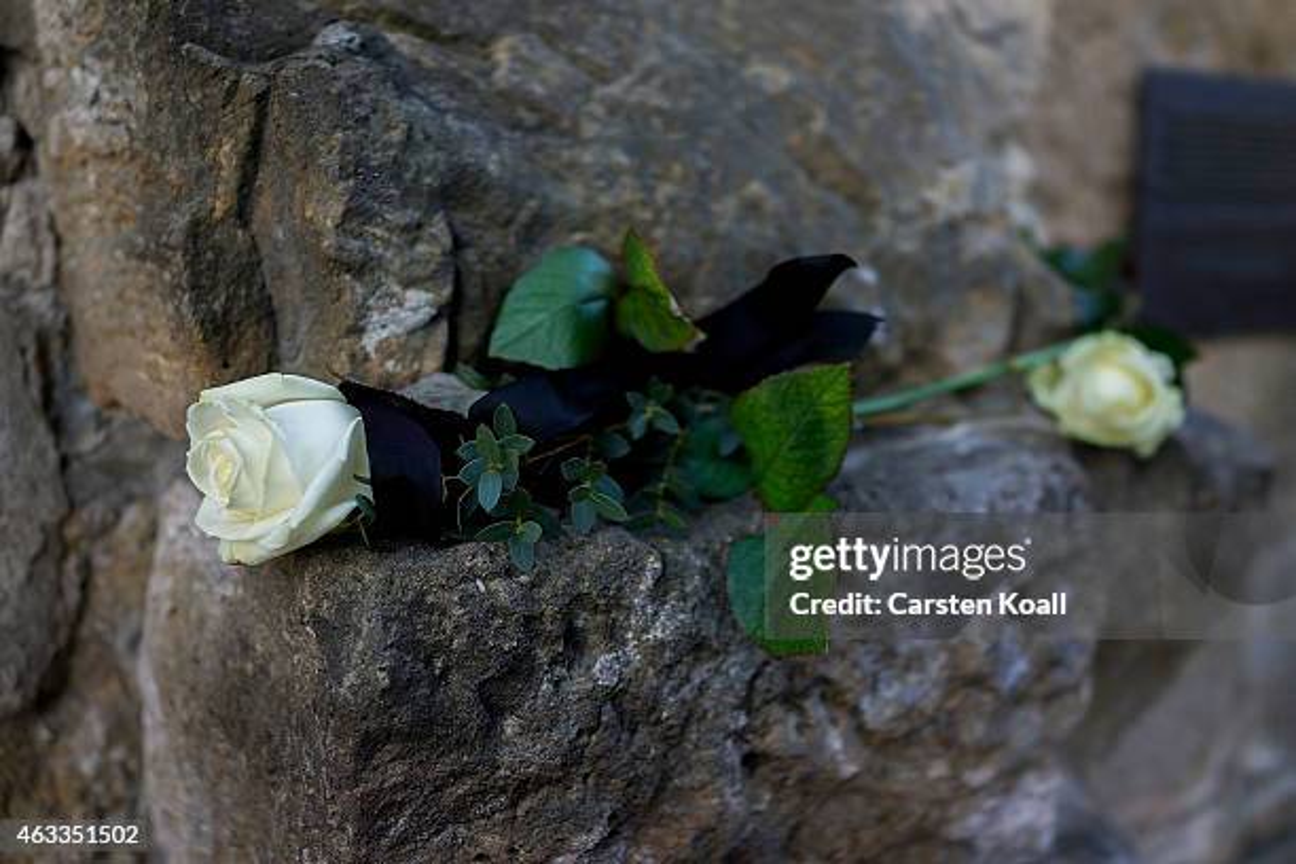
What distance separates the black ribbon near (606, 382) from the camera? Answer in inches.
22.9 inches.
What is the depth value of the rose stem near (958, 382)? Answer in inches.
27.8 inches.
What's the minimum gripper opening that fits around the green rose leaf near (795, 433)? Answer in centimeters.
4.1 centimeters.
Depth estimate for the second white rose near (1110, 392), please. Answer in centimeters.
68.1 centimeters.
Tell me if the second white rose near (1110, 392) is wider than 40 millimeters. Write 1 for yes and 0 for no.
1
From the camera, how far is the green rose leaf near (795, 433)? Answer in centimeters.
56.9 centimeters.
